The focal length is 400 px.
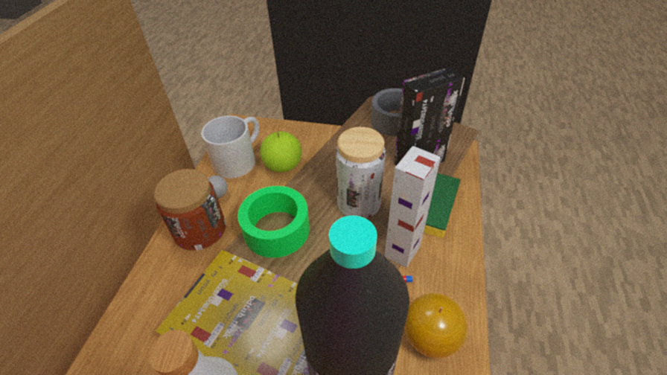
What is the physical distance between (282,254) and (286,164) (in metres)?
0.168

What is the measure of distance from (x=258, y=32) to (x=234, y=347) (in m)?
2.291

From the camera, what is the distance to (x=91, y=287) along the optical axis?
72.9cm

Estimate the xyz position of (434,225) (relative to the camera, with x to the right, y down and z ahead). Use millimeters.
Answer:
(154, 57, 613)

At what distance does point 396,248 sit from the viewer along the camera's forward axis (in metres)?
0.575

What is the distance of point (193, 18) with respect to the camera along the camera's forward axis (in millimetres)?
2607

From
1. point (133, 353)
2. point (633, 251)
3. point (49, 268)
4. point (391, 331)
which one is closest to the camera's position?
point (391, 331)

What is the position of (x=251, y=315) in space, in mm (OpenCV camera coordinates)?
(-107, 167, 527)

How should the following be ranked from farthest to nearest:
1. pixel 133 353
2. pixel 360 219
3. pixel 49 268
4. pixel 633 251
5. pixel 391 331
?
pixel 633 251, pixel 49 268, pixel 133 353, pixel 391 331, pixel 360 219

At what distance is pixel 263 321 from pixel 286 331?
3.3cm

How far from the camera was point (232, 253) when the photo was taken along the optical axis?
2.027 ft

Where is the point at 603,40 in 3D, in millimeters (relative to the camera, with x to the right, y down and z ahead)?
(1527, -832, 2276)

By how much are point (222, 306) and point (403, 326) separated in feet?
1.039

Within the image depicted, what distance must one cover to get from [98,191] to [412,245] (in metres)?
0.556

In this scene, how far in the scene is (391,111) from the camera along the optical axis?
0.854 meters

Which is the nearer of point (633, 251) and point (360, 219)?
point (360, 219)

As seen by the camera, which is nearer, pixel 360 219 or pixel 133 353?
pixel 360 219

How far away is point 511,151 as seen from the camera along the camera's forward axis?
1.666m

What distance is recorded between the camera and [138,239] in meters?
0.848

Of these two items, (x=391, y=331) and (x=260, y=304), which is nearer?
(x=391, y=331)

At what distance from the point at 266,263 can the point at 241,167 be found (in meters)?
0.201

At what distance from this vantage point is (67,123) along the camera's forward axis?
0.631 meters

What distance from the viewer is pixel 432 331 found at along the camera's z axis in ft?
1.514
